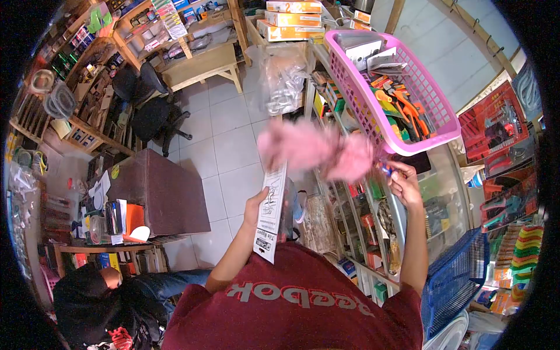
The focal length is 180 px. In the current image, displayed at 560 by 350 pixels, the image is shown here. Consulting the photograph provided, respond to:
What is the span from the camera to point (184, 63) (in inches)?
58.93

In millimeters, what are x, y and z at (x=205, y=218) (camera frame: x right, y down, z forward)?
(-609, 361, 1378)

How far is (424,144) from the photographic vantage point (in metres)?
0.28

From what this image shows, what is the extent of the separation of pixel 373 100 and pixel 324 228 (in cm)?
103.1

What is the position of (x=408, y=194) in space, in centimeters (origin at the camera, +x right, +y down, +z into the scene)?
(30.8, 4.5, 33.8)

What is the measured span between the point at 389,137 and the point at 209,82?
220.7 cm

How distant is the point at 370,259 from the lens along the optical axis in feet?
2.37

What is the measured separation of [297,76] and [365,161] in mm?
660

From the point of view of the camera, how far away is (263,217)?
1.173ft

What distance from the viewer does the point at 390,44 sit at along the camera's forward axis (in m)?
0.40

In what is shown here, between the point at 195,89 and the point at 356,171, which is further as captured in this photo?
the point at 195,89

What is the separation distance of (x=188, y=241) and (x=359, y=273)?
1.43 m

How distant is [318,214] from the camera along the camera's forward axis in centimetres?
122.4

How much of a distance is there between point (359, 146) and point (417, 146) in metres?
0.15

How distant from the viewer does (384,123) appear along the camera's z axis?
29.4 cm

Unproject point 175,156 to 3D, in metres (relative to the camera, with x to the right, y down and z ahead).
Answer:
(-1.081, -0.199, 1.660)

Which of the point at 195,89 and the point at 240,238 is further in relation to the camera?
the point at 195,89

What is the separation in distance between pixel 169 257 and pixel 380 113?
1866 mm

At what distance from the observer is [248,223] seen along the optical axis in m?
0.39

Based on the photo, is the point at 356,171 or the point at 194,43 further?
the point at 194,43

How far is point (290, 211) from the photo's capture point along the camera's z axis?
73.3cm

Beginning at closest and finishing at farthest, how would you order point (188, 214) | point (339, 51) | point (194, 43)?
point (339, 51) → point (188, 214) → point (194, 43)

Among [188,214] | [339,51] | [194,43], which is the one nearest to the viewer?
[339,51]
